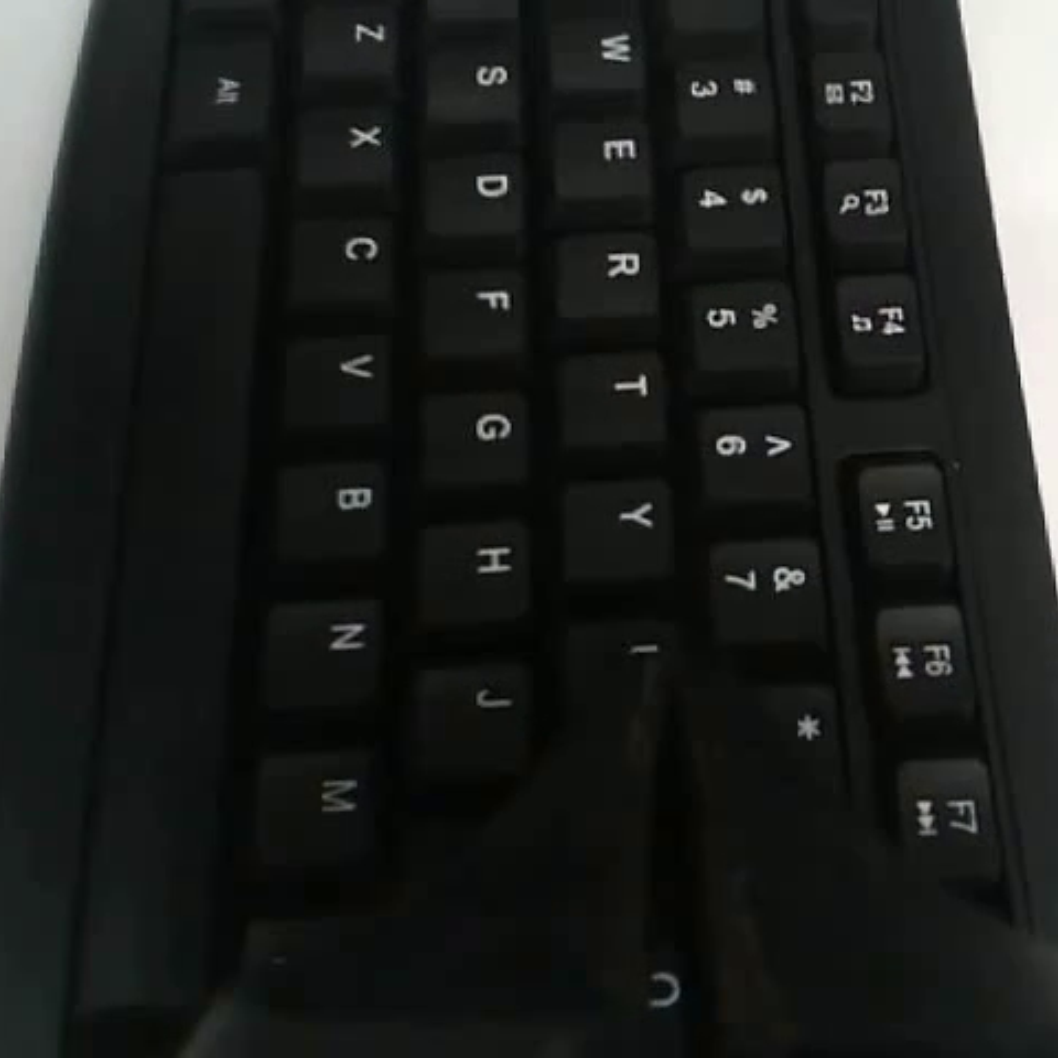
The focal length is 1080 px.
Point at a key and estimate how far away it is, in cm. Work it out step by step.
Pixel: (320, 666)
Edge pixels: (265, 657), (380, 657)
Size in the image = 380 − 265 = 115 px
Real size ≈ 1.4 cm
Distance from the camera = focal length × real size / size in the image = 1080 × 1.4 / 115 = 13.1 cm
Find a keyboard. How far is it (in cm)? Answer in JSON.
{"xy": [488, 347], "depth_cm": 15.2}
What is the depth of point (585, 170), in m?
0.16
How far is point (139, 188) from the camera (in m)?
0.17
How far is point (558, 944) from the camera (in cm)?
6.1
